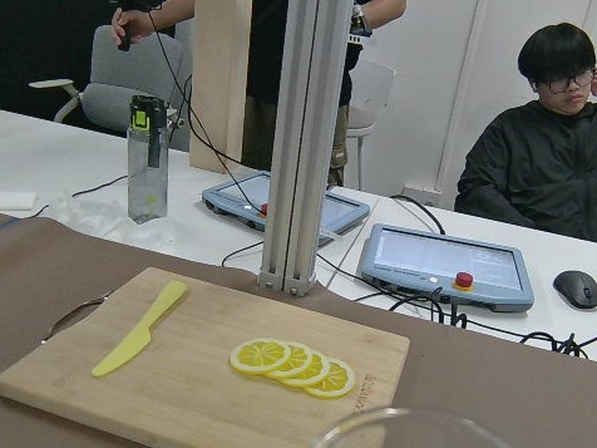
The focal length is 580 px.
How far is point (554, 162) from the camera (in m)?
1.710
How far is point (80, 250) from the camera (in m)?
0.751
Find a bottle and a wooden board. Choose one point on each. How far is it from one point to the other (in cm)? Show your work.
Bottle: pixel (147, 143), depth ≈ 99.9 cm
Wooden board: pixel (177, 400), depth ≈ 51.0 cm
Offset in the image plane ≈ 37.0 cm
Depth offset = 99.9 - 51.0 = 48.9 cm
Straight-line distance = √(offset in the image plane² + depth offset²) = √(37.0² + 48.9²) = 61.3 cm
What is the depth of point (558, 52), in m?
1.636
